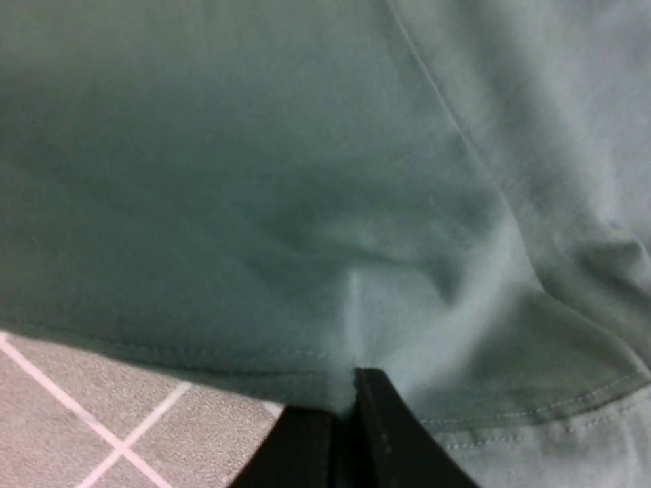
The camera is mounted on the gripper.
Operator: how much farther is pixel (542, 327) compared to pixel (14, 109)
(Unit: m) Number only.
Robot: 0.039
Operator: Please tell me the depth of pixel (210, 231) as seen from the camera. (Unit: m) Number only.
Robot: 0.186
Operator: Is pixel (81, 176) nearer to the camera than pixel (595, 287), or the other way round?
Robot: pixel (81, 176)
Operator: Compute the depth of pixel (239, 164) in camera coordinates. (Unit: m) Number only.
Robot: 0.189
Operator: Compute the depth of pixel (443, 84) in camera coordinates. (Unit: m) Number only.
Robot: 0.201
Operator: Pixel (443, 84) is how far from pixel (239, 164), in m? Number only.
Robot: 0.071
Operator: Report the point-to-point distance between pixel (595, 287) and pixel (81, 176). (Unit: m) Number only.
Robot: 0.174
